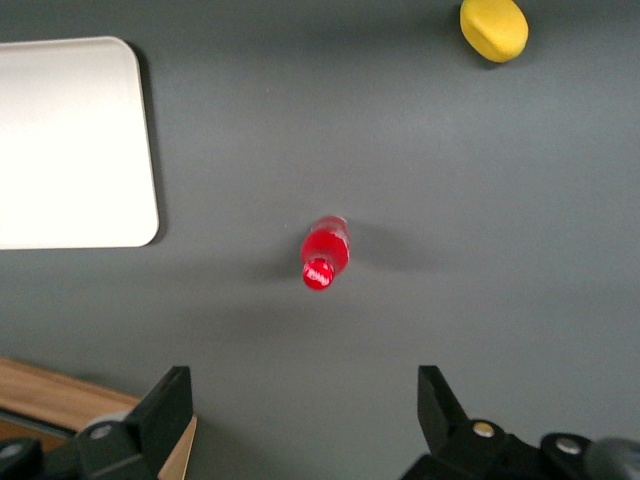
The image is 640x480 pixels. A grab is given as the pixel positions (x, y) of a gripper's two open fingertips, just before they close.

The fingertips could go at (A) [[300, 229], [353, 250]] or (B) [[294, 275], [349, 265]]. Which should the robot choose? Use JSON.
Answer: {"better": "B", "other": "slips"}

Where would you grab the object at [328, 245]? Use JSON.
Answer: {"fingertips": [[293, 254], [347, 270]]}

